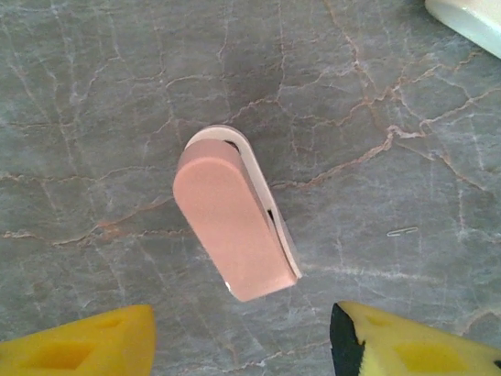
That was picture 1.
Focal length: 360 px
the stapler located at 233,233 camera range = 11.5 cm
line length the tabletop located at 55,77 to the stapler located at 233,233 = 9.3 cm
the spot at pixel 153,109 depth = 13.9 cm
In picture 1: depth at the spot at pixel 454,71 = 13.4 cm
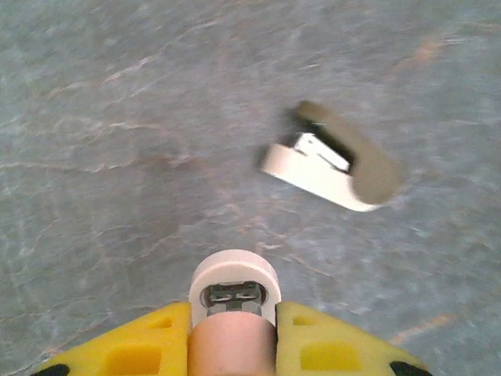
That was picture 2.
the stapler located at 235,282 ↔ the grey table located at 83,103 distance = 13.2 cm
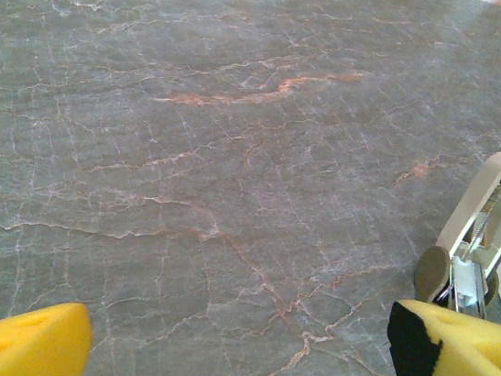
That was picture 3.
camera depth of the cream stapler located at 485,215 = 17.7 cm
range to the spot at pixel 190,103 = 23.8 cm
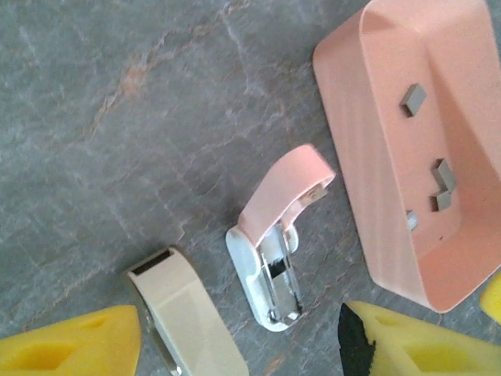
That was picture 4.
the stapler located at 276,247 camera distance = 18.1 cm
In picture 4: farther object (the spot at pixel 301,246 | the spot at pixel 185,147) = The spot at pixel 301,246
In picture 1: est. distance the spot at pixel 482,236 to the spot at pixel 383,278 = 4.3 cm
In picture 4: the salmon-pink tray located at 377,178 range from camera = 20.3 cm
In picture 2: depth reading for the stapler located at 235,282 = 10.0 cm
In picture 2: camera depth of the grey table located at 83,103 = 17.8 cm
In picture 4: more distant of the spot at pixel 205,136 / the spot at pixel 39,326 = The spot at pixel 205,136
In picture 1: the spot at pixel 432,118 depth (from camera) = 13.9 cm
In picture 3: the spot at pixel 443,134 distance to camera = 28.7 cm
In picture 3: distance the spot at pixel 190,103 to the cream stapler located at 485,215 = 17.8 cm
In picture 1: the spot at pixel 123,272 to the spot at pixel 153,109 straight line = 7.5 cm
